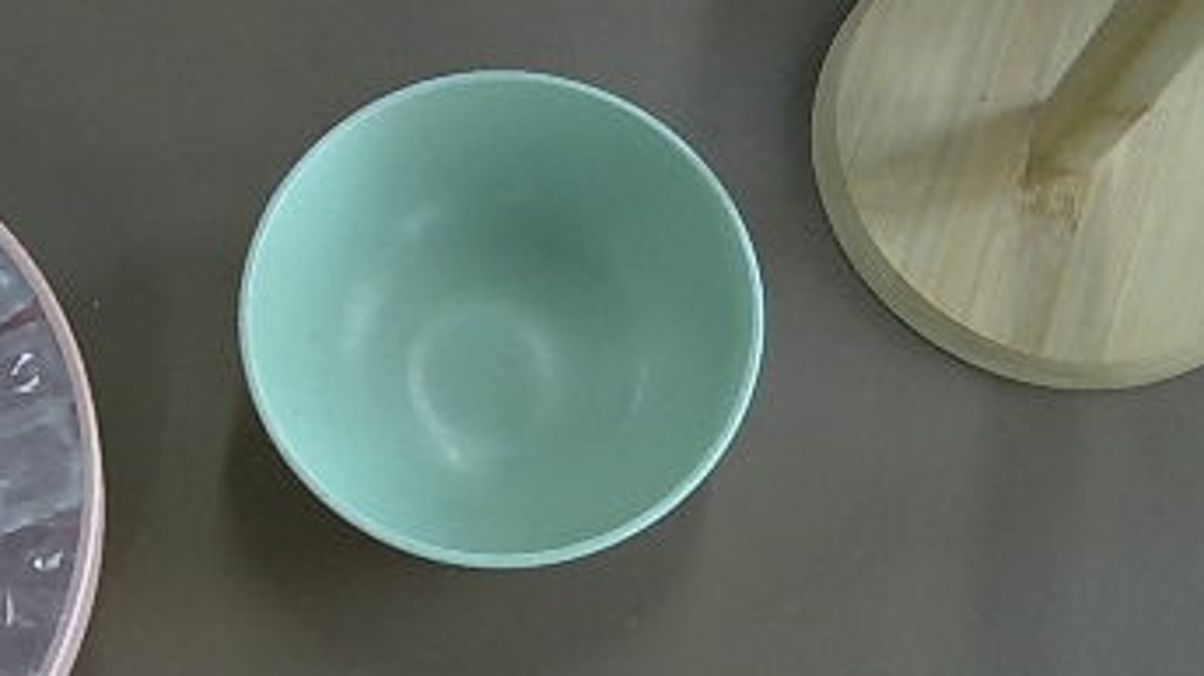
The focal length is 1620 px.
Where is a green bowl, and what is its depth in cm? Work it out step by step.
Pixel: (502, 292)
Edge pixels: (243, 318), (761, 318)
Size in pixels = 761 - 243 = 518 px
Real size: about 13.3 cm
Distance from the camera = focal length * real size / size in pixels = 1620 * 13.3 / 518 = 41.6 cm
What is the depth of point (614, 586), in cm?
45.1
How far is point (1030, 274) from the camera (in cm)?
46.5
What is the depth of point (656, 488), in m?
0.409
